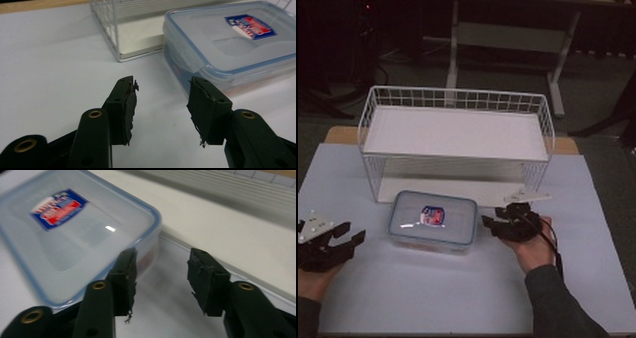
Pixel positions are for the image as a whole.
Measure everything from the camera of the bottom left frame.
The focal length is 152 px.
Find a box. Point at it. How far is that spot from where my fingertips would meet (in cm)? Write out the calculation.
Where the fingertips would meet: pixel (159, 262), depth ≈ 11.2 cm
Box: pixel (70, 229), depth ≈ 14.2 cm
Forward = object depth - fingertip depth = 14.2 - 11.2 = 3.0 cm
Right of the fingertips ≈ -8.2 cm
Down from the fingertips ≈ -2.9 cm
Straight-line distance = sqrt(forward^2 + right^2 + down^2) = sqrt(3.0^2 + (-8.2)^2 + (-2.9)^2) = 9.2 cm
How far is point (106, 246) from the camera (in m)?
0.131
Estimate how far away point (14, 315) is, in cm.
17.9
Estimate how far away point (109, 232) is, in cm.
13.7
